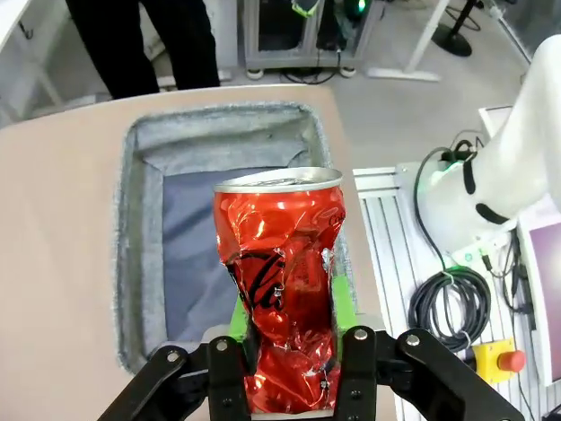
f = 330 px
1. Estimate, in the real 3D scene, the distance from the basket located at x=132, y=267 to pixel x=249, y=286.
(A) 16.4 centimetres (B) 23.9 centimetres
B
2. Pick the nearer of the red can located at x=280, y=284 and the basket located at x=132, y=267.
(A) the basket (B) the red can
B
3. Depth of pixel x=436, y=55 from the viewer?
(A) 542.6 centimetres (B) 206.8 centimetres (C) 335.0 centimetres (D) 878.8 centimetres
B
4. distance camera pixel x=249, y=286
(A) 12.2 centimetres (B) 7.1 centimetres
A
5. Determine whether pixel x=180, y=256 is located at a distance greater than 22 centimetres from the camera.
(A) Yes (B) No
A
